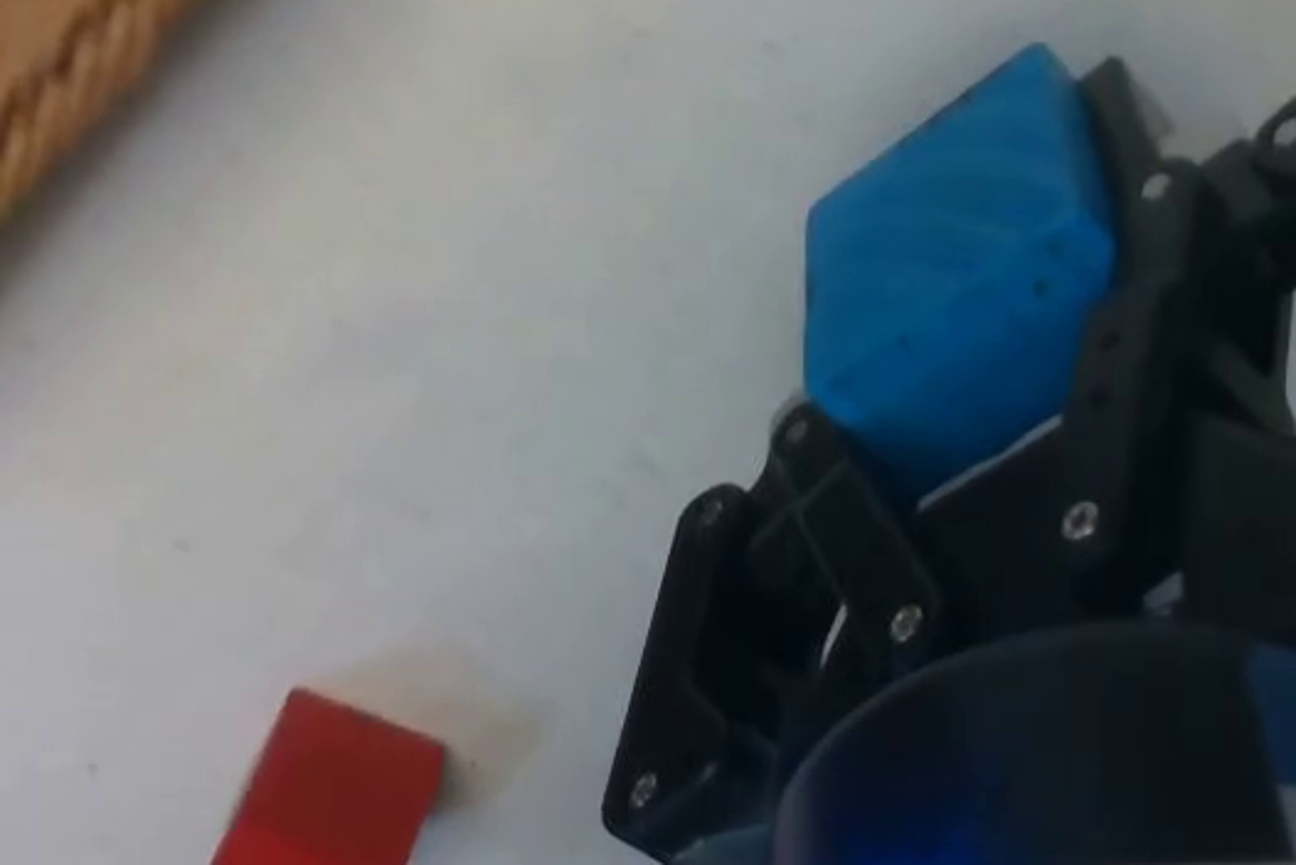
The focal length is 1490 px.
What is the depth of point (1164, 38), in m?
0.302
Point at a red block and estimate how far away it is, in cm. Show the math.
Location: (341, 792)
Endpoints: (247, 790), (406, 863)
Apparent span = √((406 - 247)² + (863 - 790)²) = 175 px
Real span ≈ 4.8 cm
Distance = focal length · real span / apparent span = 1490 · 4.8 / 175 = 40.9 cm
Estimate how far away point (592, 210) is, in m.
0.336
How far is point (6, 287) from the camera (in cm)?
36.0
